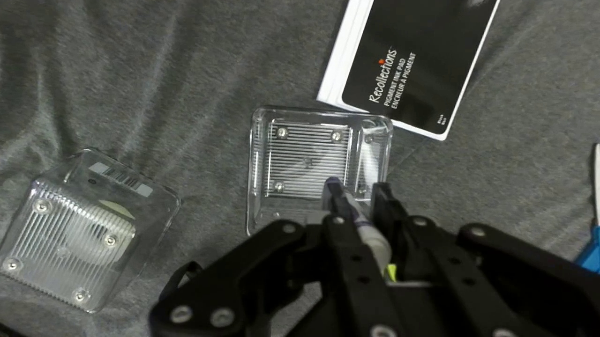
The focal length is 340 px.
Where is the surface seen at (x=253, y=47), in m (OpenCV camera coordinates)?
(-0.040, -0.108, 0.301)

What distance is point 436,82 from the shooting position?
0.982ft

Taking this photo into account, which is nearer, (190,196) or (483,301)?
(483,301)

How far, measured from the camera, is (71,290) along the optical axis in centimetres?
25.5

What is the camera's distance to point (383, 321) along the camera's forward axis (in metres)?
0.073

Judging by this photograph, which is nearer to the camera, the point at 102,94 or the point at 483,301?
the point at 483,301

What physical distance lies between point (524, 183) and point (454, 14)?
181mm

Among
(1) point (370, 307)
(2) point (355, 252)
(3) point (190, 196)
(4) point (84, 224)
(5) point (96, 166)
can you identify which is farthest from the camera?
(3) point (190, 196)

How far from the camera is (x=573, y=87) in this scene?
32.6 centimetres

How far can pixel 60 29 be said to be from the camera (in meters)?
0.287

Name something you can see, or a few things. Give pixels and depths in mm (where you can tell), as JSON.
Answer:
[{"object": "marker", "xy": [373, 238]}, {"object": "barcode label", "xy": [121, 179], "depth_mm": 295}, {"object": "pale roll", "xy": [91, 236], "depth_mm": 248}, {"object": "clear bin", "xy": [304, 152]}, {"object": "clear box", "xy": [40, 241]}]

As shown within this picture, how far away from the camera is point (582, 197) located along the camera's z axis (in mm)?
352

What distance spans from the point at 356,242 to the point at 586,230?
1.273 feet

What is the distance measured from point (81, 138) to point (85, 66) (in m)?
0.063

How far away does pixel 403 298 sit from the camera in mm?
91

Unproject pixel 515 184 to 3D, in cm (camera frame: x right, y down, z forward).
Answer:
(21.6, 1.4, 34.4)

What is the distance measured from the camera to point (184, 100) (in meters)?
0.306

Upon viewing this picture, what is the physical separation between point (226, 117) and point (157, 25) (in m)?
0.095
